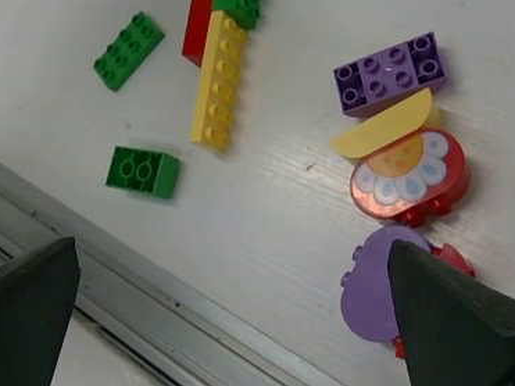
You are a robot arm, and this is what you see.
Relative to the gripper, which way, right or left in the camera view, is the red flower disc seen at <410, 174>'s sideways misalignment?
right
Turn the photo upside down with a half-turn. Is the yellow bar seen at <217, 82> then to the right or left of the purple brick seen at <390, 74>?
right
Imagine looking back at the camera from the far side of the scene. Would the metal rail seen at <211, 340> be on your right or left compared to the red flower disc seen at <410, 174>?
right
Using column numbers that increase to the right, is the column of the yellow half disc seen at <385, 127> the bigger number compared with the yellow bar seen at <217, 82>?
yes
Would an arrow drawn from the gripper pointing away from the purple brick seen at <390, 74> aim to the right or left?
left
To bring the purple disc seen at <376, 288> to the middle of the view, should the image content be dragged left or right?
left
